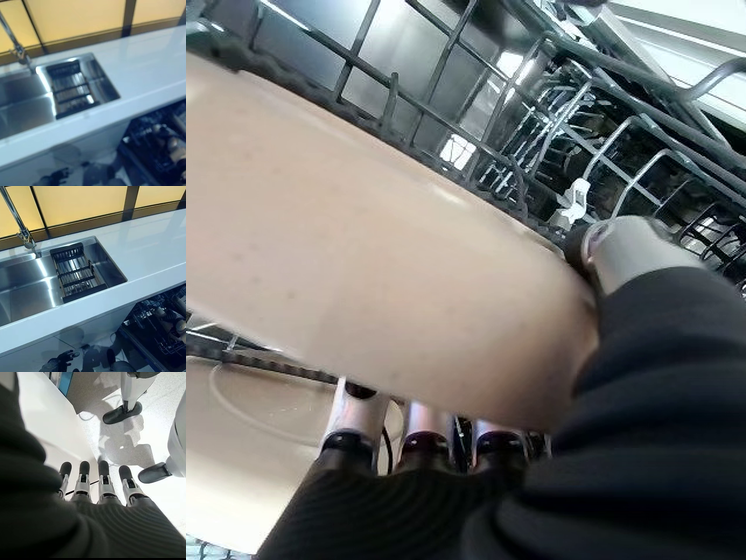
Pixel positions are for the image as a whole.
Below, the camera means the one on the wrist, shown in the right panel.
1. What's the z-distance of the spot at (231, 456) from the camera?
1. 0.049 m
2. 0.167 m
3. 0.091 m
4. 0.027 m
2
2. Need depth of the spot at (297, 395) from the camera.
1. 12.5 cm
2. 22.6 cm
2
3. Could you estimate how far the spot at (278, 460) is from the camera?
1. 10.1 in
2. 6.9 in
2
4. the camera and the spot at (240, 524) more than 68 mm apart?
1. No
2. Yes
2
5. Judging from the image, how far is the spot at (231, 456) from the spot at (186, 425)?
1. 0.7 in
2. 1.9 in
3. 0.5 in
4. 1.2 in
4
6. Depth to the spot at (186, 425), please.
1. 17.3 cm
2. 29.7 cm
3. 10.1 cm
1
